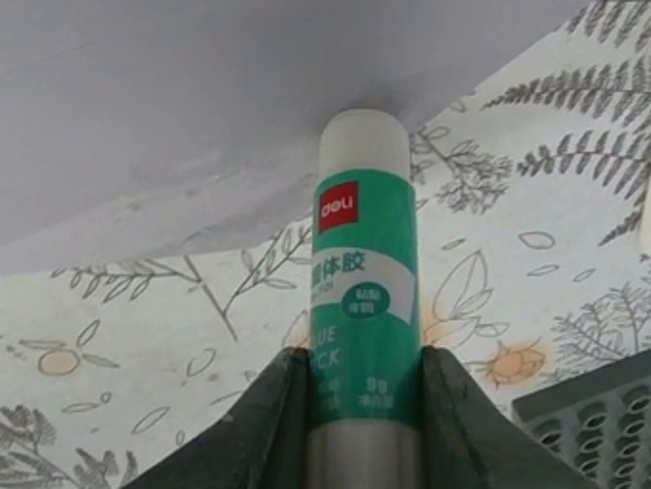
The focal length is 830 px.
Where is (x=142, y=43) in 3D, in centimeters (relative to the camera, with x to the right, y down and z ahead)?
(-3.1, -3.4, 14.3)

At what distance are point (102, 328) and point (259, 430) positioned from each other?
10.0cm

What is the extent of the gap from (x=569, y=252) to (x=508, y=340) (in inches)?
1.42

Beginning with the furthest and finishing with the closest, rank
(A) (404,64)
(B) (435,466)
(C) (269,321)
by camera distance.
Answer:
(C) (269,321) → (A) (404,64) → (B) (435,466)

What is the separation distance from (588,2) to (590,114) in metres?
0.030

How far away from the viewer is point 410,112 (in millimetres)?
170

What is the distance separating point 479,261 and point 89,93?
0.108 m

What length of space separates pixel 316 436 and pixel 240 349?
84 millimetres

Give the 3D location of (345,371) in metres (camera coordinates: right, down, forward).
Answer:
(0.003, 0.020, 0.131)

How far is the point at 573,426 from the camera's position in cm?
27.1

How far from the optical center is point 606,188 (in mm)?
205

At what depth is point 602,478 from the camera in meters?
0.307

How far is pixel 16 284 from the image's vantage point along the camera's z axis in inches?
6.86

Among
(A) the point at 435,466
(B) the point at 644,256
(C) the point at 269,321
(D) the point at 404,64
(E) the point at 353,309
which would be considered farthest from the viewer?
(B) the point at 644,256

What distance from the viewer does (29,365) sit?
19.2cm

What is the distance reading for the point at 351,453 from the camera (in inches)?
4.88

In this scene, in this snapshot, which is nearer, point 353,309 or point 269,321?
point 353,309

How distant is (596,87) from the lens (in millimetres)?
179

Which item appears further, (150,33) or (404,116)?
(404,116)

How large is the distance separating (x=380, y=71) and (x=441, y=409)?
7.7cm

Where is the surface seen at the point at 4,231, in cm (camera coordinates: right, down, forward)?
(-6.2, -0.3, 16.4)

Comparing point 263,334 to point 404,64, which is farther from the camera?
point 263,334

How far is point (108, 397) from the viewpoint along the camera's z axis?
0.208 metres
